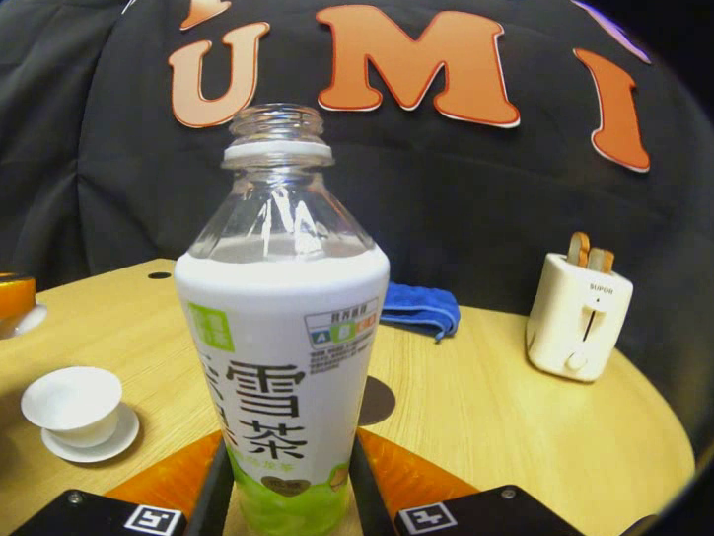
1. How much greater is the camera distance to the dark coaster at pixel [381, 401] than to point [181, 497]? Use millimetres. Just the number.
234
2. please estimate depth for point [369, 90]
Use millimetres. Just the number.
440
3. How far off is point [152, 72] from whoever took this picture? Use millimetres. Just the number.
493
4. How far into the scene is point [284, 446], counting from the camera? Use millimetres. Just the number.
78
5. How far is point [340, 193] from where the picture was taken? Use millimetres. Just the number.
519
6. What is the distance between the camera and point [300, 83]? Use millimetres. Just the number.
467
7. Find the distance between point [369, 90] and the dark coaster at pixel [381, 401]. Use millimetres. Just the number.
499
